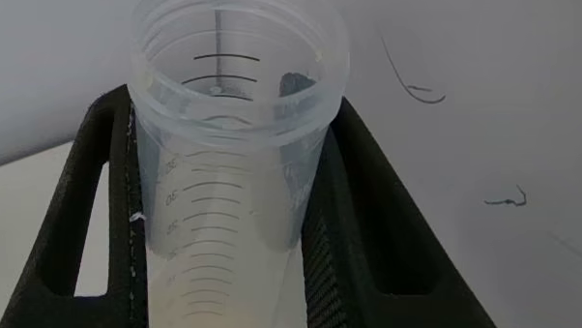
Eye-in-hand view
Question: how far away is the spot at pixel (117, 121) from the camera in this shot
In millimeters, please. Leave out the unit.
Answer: 114

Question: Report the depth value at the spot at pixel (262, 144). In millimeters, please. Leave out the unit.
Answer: 97

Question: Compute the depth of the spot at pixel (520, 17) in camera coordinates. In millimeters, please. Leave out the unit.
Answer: 142

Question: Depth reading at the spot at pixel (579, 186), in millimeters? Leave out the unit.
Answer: 147

